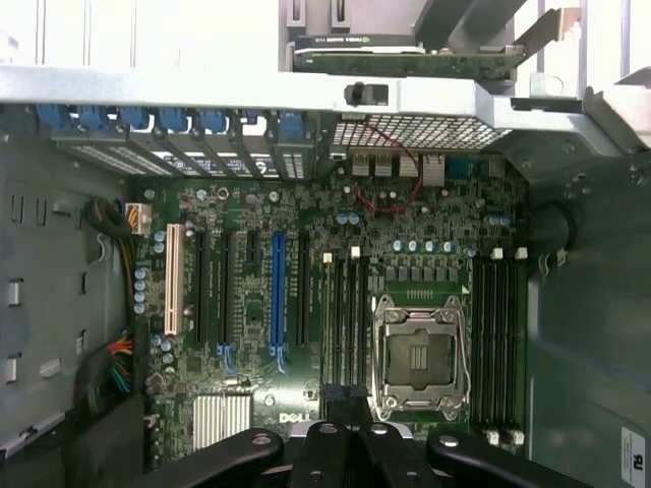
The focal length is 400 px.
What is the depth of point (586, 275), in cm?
26.7
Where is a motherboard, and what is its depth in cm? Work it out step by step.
Pixel: (281, 290)
Opposite edges: (137, 322), (525, 297)
Span in pixels = √((525 - 137)² + (322 - 297)²) = 389 px
Physical span ≈ 31.9 cm
Distance = focal length · physical span / span in pixels = 400 · 31.9 / 389 = 32.8 cm
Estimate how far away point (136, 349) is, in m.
0.300
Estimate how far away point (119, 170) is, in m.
0.293
